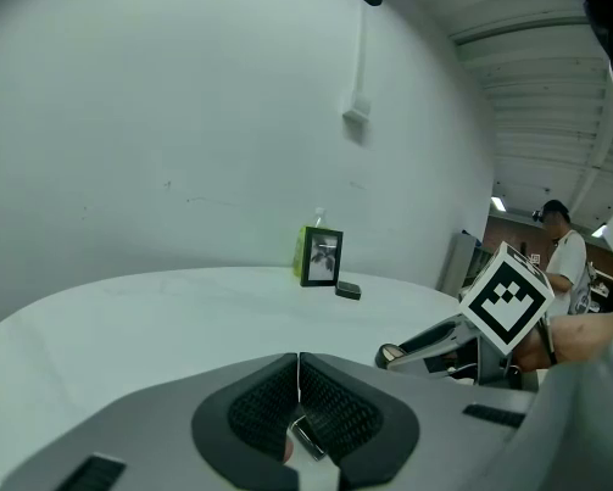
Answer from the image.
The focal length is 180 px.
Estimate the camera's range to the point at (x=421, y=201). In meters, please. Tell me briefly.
From where the picture was taken, the point at (x=421, y=201) is about 0.884 meters away.
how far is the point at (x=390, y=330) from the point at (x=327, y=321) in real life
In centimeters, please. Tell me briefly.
The straight-line distance between the point at (x=327, y=321) and the point at (x=390, y=330) is 13.3 centimeters.
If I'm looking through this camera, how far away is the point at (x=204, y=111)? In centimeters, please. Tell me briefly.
The point at (x=204, y=111) has a depth from the camera of 40.9 centimeters.
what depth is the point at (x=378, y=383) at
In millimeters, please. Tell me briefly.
Relative to the camera, the point at (x=378, y=383) sits at a depth of 66 millimeters.
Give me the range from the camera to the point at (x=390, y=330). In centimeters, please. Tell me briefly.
The point at (x=390, y=330) has a depth from the camera of 33.0 centimeters.
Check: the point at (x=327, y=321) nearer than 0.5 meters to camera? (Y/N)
Y.
